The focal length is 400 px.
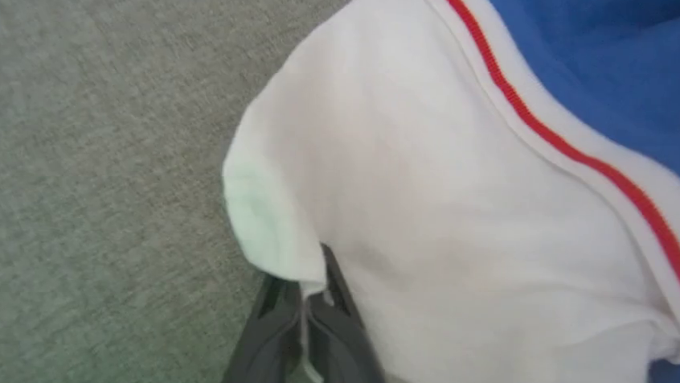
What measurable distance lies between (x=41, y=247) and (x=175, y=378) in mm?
46

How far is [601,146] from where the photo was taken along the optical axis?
0.395ft

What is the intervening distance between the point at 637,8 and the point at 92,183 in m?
0.186

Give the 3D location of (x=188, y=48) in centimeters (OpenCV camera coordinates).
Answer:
(-4.9, -4.6, 12.6)

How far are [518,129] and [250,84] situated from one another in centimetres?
8.4

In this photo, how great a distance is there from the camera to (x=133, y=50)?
12.2 centimetres

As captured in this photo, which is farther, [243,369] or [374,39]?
[374,39]

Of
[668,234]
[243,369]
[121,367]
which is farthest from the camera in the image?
[668,234]

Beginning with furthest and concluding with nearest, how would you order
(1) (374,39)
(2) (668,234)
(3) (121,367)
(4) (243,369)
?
(1) (374,39) > (2) (668,234) > (3) (121,367) > (4) (243,369)

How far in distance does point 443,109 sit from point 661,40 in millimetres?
82

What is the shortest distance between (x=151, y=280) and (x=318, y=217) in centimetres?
4.5

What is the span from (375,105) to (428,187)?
3.0 centimetres

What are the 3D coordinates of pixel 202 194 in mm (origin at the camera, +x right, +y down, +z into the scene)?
(-37, 1, 107)

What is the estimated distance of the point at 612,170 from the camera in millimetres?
117

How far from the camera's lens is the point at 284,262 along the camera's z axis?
0.092 meters

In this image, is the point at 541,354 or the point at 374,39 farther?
the point at 374,39

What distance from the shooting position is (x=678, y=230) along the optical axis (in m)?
0.107

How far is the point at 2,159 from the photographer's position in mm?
100

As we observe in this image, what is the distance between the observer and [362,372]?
6.7cm

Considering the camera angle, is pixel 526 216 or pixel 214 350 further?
pixel 526 216

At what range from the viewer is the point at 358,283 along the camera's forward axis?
10.4 cm

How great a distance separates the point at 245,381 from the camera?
6.3cm

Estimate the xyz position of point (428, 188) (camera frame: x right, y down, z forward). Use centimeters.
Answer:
(2.5, -0.1, 11.6)
